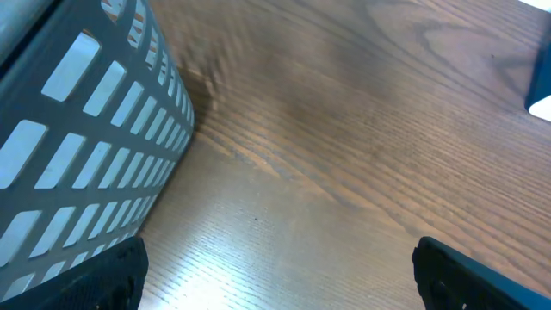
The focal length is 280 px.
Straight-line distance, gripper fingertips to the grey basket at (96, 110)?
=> Roughly 0.100 m.
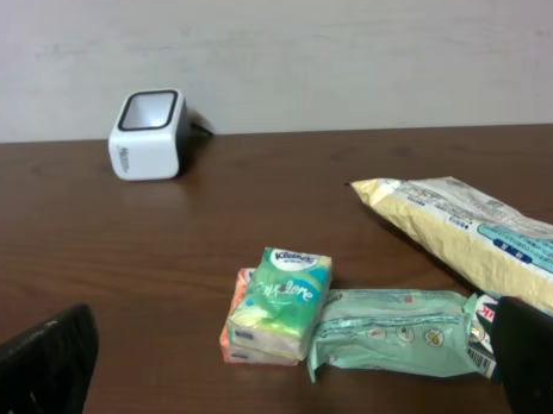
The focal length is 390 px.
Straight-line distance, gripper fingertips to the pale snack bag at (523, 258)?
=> Roughly 0.214 m.
